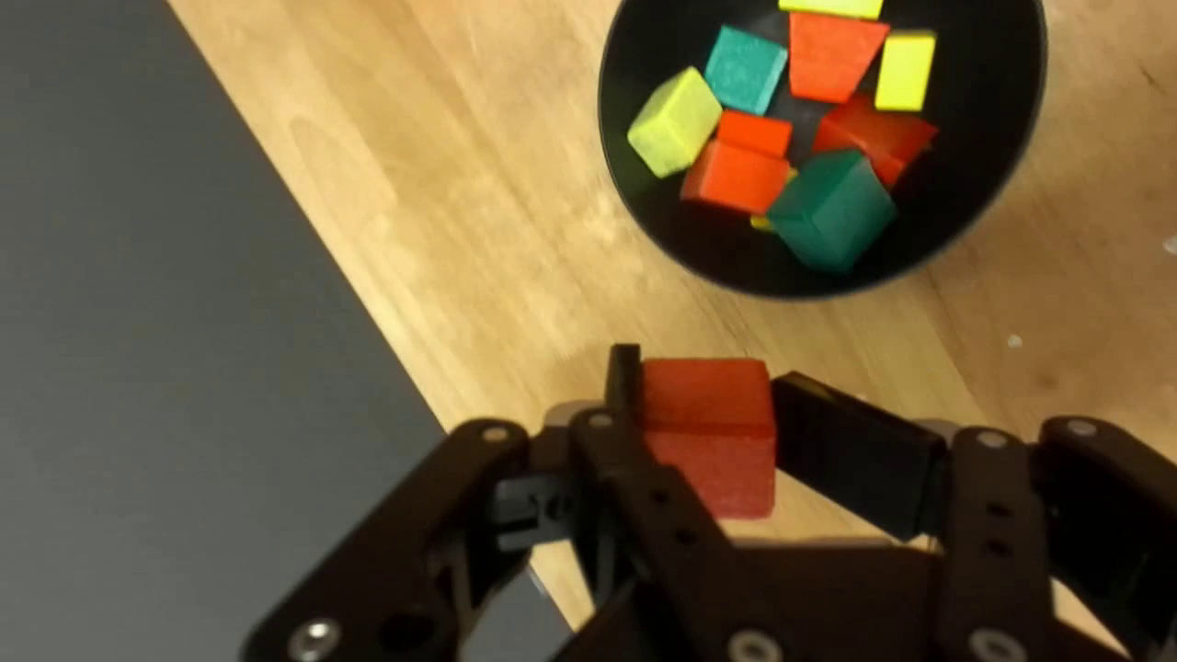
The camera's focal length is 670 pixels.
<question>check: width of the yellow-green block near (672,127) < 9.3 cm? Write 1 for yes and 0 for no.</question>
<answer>1</answer>
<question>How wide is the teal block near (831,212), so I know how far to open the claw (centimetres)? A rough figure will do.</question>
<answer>approx. 4 cm</answer>
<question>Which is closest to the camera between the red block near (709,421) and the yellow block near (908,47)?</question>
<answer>the red block</answer>
